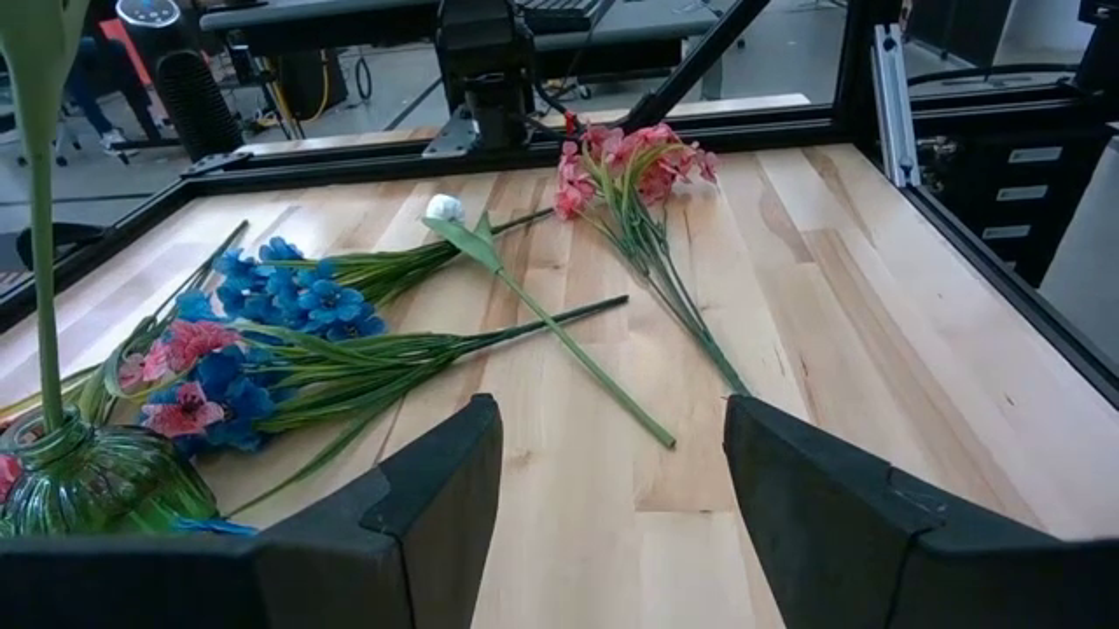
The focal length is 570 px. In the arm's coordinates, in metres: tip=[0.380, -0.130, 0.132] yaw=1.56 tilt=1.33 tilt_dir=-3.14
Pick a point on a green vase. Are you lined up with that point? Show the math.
Green vase: pixel (107, 481)
Going straight down, the gripper lands: below the image
Error right in the image ≈ -0.204 m
Error up in the image ≈ 0.073 m
Image right, in the arm's axes = (cos(yaw), sin(yaw)) = (cos(1.56), sin(1.56)) = (0.011, 1.000)
Image up, in the arm's axes = (-sin(yaw), cos(yaw)) = (-1.000, 0.011)
Move = error right * image right + error up * image up = -0.204 * (0.011, 1.000) + 0.073 * (-1.000, 0.011) = (-0.075, -0.203) m
New position = tip + move = (0.380, -0.130) + (-0.075, -0.203) = (0.305, -0.333) m
Length of the move = sqrt((-0.075)^2 + (-0.203)^2) = 0.216 m
Lined up (within 0.02 m)? 0.216 >= 0.02, so no
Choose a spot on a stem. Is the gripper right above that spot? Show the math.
Stem: pixel (619, 393)
Going straight down, the gripper lands: below the image
Error right in the image ≈ 0.011 m
Error up in the image ≈ 0.154 m
Image right, in the arm's axes = (cos(yaw), sin(yaw)) = (cos(1.56), sin(1.56)) = (0.011, 1.000)
Image up, in the arm's axes = (-sin(yaw), cos(yaw)) = (-1.000, 0.011)
Move = error right * image right + error up * image up = 0.011 * (0.011, 1.000) + 0.154 * (-1.000, 0.011) = (-0.154, 0.013) m
New position = tip + move = (0.380, -0.130) + (-0.154, 0.013) = (0.226, -0.117) m
Length of the move = sqrt((-0.154)^2 + 0.013^2) = 0.155 m
Lined up (within 0.02 m)? 0.155 >= 0.02, so no
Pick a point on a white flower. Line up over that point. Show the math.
White flower: pixel (444, 207)
Going straight down, the gripper lands: below the image
Error right in the image ≈ -0.118 m
Error up in the image ≈ 0.367 m
Image right, in the arm's axes = (cos(yaw), sin(yaw)) = (cos(1.56), sin(1.56)) = (0.011, 1.000)
Image up, in the arm's axes = (-sin(yaw), cos(yaw)) = (-1.000, 0.011)
Move = error right * image right + error up * image up = -0.118 * (0.011, 1.000) + 0.367 * (-1.000, 0.011) = (-0.368, -0.114) m
New position = tip + move = (0.380, -0.130) + (-0.368, -0.114) = (0.012, -0.244) m
Length of the move = sqrt((-0.368)^2 + (-0.114)^2) = 0.385 m
Lined up before the move (within 0.02 m)? 0.385 >= 0.02, so no
